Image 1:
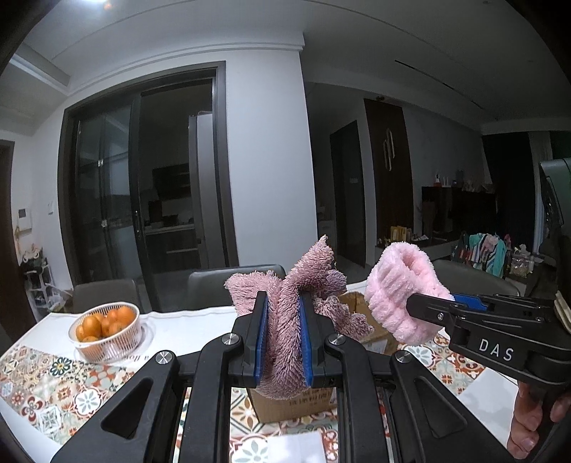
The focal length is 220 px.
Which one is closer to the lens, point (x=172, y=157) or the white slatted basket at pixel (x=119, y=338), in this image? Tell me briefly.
The white slatted basket at pixel (x=119, y=338) sits closer.
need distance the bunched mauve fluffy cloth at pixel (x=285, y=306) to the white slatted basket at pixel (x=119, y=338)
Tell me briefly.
Close to 0.55 m.
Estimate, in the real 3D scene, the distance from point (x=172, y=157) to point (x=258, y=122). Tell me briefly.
2.47 m
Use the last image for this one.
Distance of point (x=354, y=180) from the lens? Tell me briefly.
Maybe 2.97 m.
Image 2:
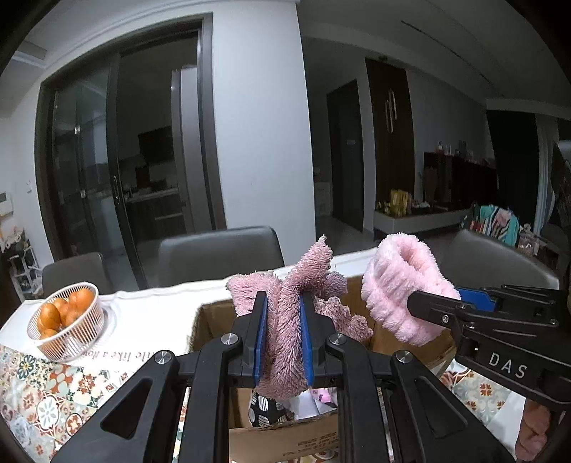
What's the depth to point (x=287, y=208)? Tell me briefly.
Roughly 1.40 m from the viewpoint.
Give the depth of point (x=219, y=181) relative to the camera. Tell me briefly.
1.25 m.
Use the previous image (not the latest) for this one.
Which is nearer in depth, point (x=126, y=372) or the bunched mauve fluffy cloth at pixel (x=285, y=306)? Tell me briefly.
The bunched mauve fluffy cloth at pixel (x=285, y=306) is nearer.
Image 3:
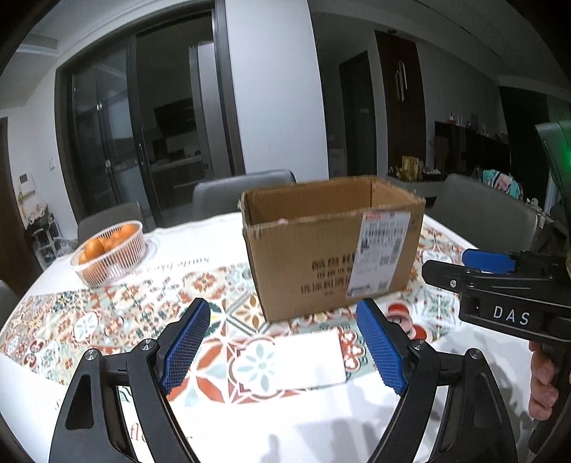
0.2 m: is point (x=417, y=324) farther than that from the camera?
Yes.
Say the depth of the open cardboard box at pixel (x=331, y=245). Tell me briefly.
Somewhere near 0.24 m.
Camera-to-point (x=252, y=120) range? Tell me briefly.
Depth: 1.26 m.
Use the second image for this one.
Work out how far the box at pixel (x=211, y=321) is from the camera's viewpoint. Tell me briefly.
Depth: 0.22 m.
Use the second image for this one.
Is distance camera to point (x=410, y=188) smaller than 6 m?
Yes.
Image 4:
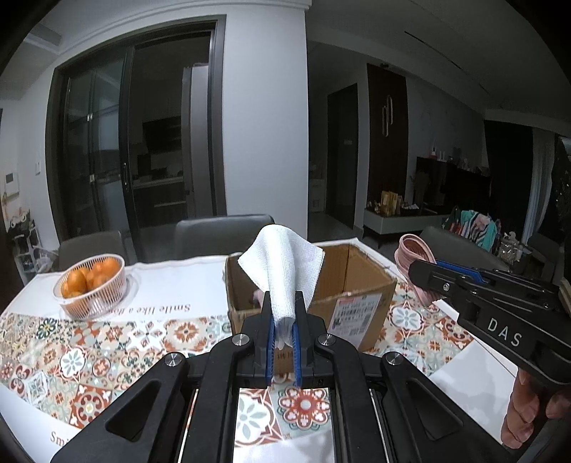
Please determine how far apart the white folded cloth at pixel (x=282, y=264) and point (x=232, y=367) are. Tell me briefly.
Looks like 0.06 m.
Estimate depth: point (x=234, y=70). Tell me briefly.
1.09 m or so.
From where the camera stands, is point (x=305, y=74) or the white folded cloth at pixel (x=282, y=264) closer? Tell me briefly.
Going with the white folded cloth at pixel (x=282, y=264).
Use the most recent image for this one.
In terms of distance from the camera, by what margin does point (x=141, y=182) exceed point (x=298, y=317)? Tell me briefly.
Roughly 2.83 m farther from the camera.
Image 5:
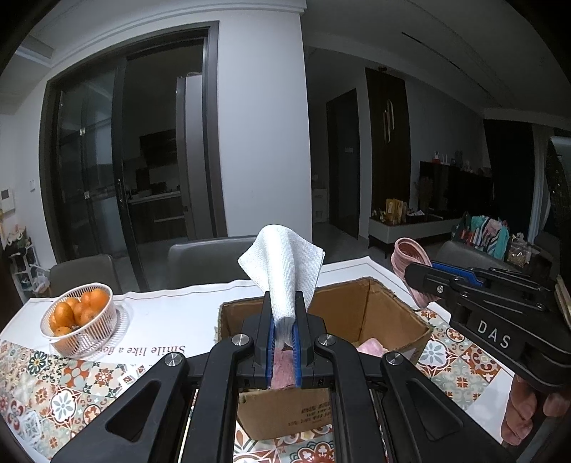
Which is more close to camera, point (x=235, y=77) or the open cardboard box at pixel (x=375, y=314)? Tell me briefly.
I'd say the open cardboard box at pixel (x=375, y=314).
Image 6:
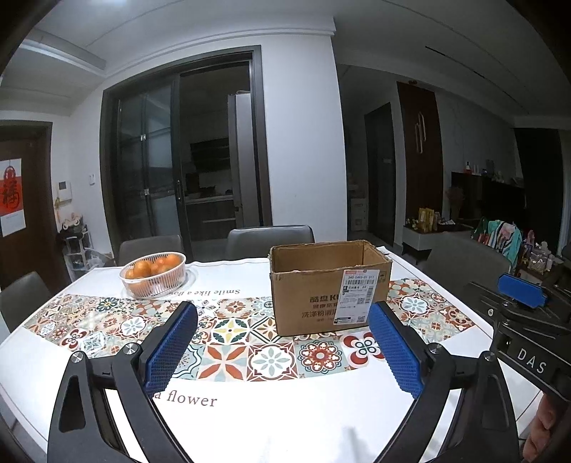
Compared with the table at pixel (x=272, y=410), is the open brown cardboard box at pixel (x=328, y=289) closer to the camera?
No.
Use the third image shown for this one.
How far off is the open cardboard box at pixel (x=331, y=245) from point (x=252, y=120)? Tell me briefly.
Somewhere around 1.31 m.
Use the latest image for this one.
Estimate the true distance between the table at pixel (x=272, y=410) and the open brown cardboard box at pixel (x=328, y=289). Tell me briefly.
Around 0.23 m.
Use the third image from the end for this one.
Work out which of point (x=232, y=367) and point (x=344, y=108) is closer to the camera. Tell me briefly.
Point (x=232, y=367) is closer.
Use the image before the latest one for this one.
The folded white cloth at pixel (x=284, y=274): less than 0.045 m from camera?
No.
